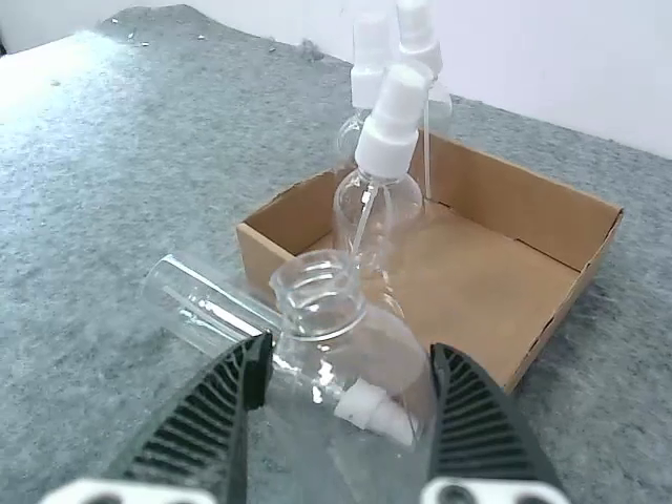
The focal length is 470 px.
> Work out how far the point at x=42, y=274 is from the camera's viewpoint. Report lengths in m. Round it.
about 0.30 m
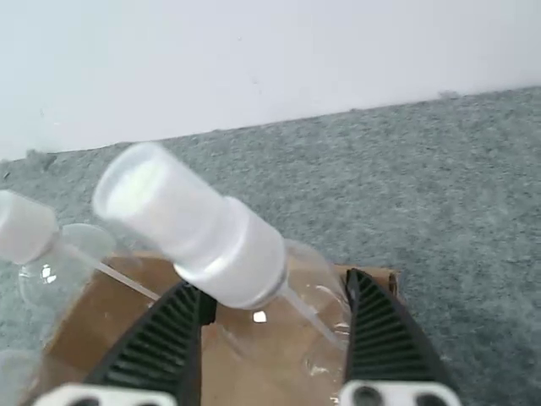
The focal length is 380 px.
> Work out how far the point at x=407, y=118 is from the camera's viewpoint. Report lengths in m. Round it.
about 0.29 m
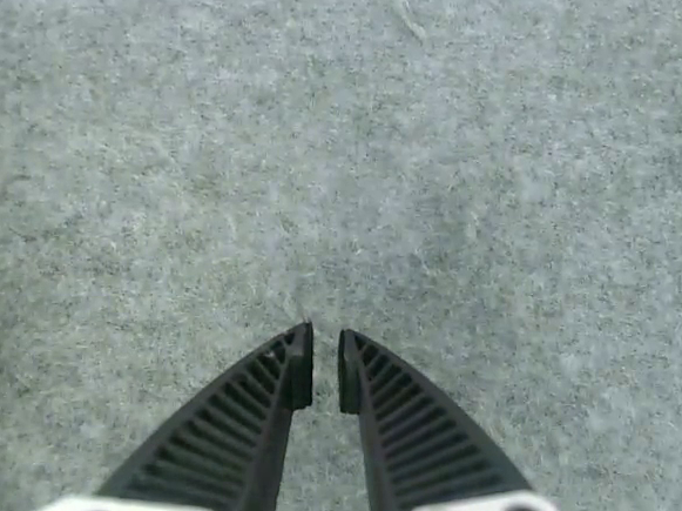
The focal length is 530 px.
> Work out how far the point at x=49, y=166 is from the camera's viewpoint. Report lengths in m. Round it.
about 0.22 m
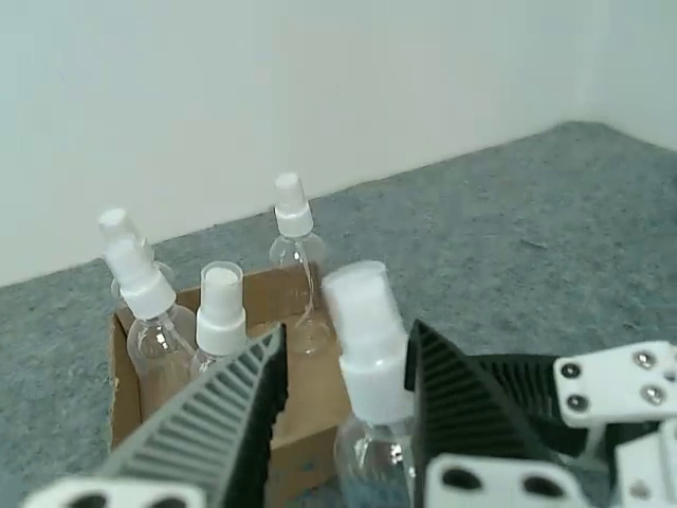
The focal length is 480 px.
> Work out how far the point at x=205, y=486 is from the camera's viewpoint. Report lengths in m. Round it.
about 0.08 m
